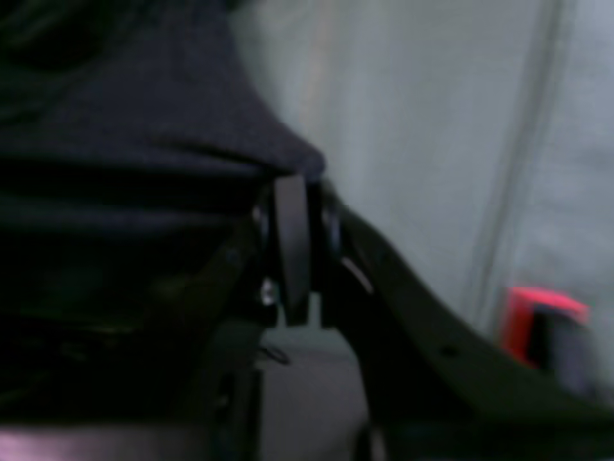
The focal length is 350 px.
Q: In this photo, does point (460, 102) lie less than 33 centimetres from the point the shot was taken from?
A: yes
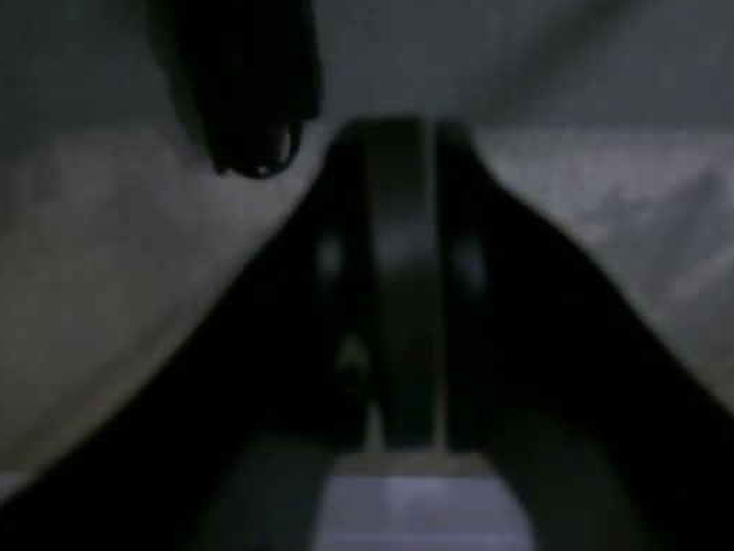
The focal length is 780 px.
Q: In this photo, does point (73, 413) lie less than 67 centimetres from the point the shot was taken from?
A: no
